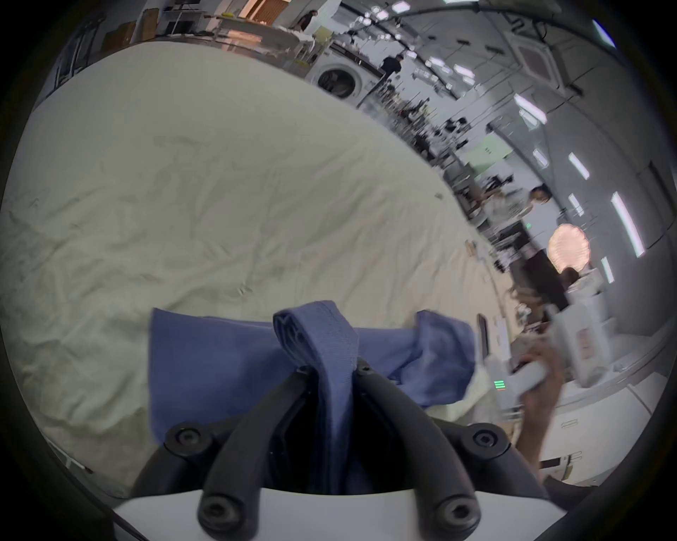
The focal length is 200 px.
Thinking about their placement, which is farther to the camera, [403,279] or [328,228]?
[403,279]

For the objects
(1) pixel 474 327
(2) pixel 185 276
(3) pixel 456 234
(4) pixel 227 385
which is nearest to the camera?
(4) pixel 227 385

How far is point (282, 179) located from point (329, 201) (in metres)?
0.082

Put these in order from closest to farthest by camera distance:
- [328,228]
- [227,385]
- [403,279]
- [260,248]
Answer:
[227,385] → [260,248] → [328,228] → [403,279]

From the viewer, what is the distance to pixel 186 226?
0.164 m

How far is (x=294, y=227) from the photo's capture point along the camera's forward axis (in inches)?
9.75

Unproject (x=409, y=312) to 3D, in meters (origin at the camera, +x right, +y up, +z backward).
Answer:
(0.117, -0.070, -0.315)

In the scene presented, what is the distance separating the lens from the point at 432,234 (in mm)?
517

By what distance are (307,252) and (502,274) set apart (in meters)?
2.594

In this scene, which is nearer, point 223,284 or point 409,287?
point 223,284

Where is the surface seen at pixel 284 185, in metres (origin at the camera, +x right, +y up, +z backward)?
(-0.079, 0.125, -0.267)

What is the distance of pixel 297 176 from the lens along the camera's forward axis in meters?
0.290

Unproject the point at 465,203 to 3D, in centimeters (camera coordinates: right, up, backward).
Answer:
(154.5, 82.3, -203.8)

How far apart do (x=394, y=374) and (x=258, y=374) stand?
17.4cm

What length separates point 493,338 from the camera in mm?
577

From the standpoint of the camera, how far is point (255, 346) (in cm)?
11.2

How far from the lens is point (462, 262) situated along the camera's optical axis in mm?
605

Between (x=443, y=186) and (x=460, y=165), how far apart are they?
4.450m

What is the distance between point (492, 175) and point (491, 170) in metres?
0.150

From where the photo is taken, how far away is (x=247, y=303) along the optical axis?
17.7 cm

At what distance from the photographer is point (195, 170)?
0.189 meters

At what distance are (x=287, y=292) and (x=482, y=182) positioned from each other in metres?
5.073

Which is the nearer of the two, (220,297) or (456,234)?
(220,297)
